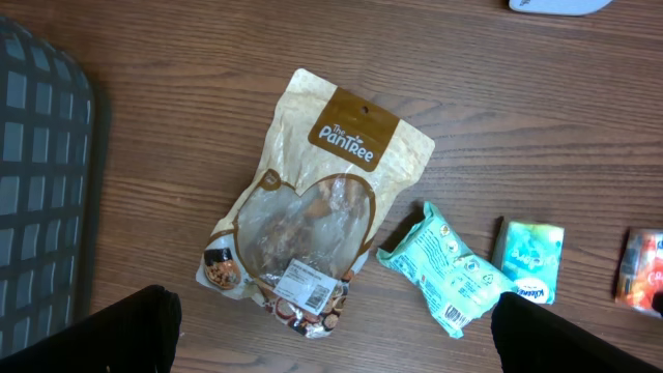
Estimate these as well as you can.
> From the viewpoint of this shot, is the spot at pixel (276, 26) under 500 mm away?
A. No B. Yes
B. Yes
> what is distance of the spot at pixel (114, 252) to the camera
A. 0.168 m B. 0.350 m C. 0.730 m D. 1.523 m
B. 0.350 m
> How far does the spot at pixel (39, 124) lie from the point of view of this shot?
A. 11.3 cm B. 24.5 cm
B. 24.5 cm
